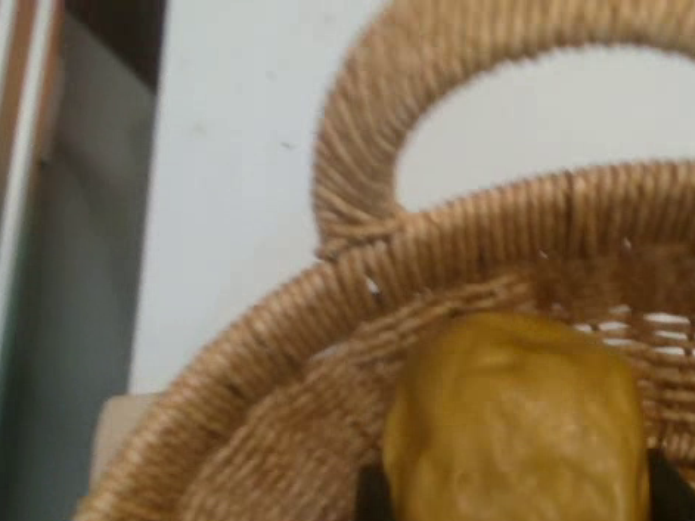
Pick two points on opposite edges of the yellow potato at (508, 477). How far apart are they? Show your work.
Actual size: about 4.8 cm
Edges: (388, 484), (649, 470)
Apparent size = sqrt((649 - 388)^2 + (484 - 470)^2) = 261 px
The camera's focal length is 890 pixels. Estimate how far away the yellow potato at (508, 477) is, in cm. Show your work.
Distance from the camera = focal length * actual size / apparent size = 890 * 4.8 / 261 = 16.4 cm
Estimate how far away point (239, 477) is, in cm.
22.2
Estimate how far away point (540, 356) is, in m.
0.171
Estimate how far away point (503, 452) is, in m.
0.159
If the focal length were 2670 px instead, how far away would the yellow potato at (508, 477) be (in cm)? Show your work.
Distance from the camera = focal length * actual size / apparent size = 2670 * 4.8 / 261 = 49.1 cm
